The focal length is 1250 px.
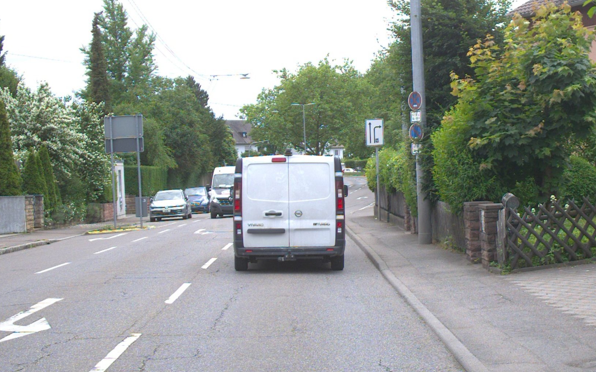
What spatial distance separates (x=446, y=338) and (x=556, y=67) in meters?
9.45

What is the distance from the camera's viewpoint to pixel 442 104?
26804mm

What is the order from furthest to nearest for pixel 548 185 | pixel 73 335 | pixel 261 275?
pixel 548 185 > pixel 261 275 > pixel 73 335

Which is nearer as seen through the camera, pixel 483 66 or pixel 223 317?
pixel 223 317

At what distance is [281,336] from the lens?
12.3 metres

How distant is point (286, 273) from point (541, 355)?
10.5 m

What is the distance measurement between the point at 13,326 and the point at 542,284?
6829 mm

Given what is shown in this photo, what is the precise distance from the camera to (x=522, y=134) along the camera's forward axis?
20.7 m

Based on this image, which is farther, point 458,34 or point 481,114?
point 458,34

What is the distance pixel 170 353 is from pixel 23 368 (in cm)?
139

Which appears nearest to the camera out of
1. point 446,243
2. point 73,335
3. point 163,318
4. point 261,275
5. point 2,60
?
point 73,335

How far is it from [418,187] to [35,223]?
16678 millimetres

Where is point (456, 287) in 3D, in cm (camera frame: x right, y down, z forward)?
(217, 138, 1709)

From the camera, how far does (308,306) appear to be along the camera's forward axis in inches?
597

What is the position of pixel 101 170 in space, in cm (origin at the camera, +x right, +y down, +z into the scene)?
(-842, -67, 5361)

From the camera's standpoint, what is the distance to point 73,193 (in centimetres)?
4979

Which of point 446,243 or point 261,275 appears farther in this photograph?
point 446,243

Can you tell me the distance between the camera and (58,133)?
4903 centimetres

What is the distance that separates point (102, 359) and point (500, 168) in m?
11.5

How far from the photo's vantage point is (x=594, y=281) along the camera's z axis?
51.8 ft

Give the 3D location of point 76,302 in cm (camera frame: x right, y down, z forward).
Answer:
(-281, 147, 1584)

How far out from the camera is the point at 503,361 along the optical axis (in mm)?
10151

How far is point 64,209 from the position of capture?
46619mm
